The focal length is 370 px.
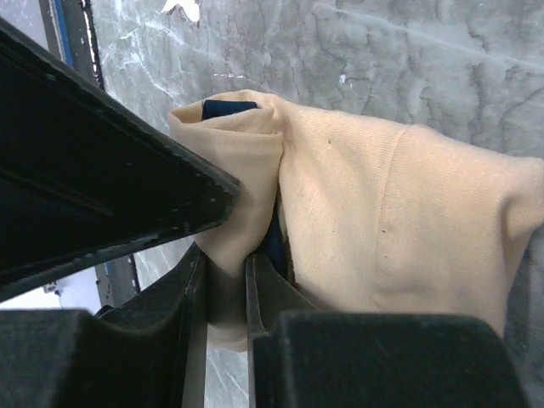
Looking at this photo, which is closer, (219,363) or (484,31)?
(484,31)

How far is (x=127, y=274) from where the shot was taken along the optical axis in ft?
1.00

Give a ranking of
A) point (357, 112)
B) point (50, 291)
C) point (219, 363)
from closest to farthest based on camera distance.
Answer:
point (357, 112) < point (219, 363) < point (50, 291)

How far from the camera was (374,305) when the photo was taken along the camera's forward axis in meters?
0.10

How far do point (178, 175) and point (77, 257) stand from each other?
32 mm

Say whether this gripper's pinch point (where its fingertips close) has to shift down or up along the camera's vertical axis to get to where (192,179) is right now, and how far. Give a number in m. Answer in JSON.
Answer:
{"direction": "up", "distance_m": 0.024}

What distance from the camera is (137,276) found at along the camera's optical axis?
29.1 centimetres

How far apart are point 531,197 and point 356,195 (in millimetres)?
35

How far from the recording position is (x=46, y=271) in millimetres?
81

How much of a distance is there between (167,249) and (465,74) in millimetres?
191

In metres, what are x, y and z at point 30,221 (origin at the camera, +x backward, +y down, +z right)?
(-0.077, 0.004, -0.053)

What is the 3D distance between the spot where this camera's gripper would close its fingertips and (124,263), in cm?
19.3

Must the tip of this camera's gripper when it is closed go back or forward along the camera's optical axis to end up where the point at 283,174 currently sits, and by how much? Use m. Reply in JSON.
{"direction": "back", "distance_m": 0.034}

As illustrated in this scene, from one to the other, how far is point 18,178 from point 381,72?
3.49 inches

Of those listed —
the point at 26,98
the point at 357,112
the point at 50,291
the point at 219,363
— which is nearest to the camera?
the point at 26,98

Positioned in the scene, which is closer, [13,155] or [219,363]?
[13,155]

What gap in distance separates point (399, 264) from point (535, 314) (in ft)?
0.10

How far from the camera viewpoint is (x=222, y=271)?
0.12 m

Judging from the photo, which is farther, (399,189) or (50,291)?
(50,291)

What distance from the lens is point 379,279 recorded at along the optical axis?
0.09 metres

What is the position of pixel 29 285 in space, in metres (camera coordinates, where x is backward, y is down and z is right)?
(-0.078, 0.018, -0.055)

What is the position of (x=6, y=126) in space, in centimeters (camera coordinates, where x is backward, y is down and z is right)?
(-6.9, -1.6, -5.3)

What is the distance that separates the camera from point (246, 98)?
12.3 cm

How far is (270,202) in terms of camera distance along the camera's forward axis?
0.388 feet

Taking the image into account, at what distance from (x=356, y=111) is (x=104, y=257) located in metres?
0.08

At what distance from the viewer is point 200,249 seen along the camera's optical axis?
4.94 inches

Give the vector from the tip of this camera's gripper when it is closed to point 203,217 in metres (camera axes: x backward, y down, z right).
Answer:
(0.046, -0.014, -0.002)
